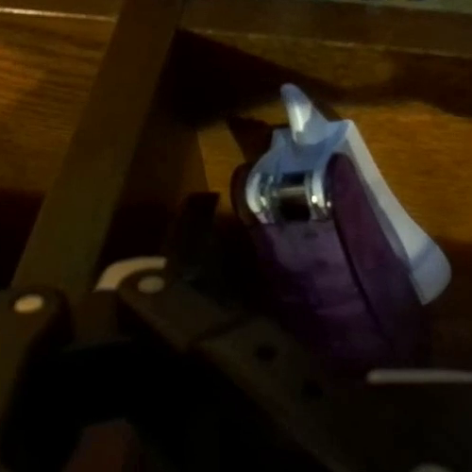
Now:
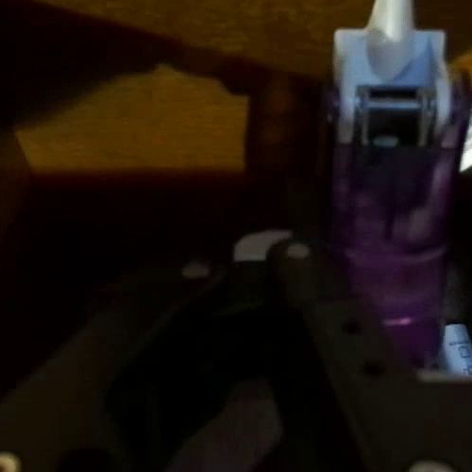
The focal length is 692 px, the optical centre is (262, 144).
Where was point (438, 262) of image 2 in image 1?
moved
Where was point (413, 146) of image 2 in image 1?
moved
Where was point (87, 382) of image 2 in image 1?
on the gripper
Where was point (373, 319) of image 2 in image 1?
on the gripper
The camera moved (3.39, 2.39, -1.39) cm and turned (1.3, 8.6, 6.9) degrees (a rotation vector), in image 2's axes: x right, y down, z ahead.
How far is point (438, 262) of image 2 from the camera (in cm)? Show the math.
Same point in image 1: it moved, so can't triangulate
Depth ≈ 16.2 cm
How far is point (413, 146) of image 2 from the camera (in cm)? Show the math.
Same point in image 1: it moved, so can't triangulate
Depth ≈ 14.6 cm
